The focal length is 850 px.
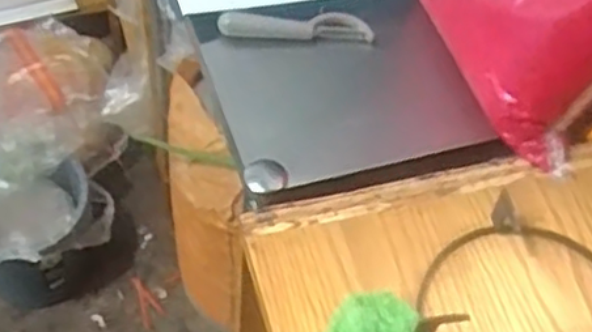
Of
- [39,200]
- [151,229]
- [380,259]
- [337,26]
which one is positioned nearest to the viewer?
[380,259]

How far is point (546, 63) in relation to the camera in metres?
0.735

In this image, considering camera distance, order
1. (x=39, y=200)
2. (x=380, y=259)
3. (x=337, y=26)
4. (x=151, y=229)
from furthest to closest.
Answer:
(x=151, y=229)
(x=39, y=200)
(x=337, y=26)
(x=380, y=259)

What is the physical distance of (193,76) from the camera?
1223 millimetres

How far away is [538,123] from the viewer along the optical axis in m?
0.772

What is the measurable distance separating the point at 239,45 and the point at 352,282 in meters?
0.303

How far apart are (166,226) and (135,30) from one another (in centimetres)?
46.4

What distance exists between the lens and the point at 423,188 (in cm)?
77.0

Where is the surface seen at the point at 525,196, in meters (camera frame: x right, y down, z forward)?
(0.208, 0.028, 0.766)

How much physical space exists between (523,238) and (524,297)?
57mm

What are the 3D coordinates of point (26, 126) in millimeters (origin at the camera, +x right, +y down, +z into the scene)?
(-465, -69, 1462)

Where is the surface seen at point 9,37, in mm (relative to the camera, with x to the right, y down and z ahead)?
(-563, -254, 1659)

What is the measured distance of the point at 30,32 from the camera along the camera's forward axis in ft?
5.436

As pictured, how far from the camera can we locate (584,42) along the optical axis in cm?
71.1

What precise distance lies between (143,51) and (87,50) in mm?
390

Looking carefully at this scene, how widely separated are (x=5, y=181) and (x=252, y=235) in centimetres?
71.1

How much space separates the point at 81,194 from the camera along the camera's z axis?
4.606 ft

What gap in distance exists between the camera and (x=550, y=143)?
2.568 ft

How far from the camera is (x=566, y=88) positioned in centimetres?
74.7

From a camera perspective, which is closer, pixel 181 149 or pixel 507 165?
pixel 507 165

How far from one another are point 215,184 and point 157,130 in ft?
1.142

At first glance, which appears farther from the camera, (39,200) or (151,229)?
(151,229)
